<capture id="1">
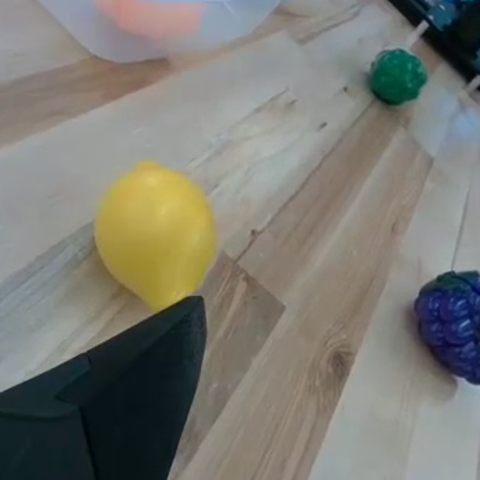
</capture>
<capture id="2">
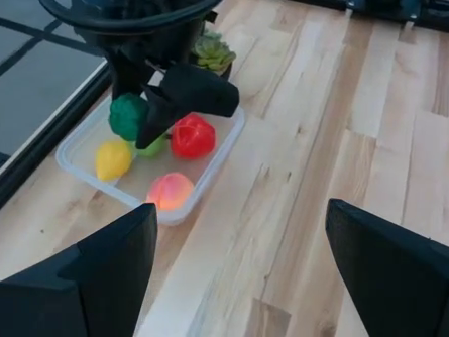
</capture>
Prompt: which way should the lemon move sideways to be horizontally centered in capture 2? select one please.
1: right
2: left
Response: 1

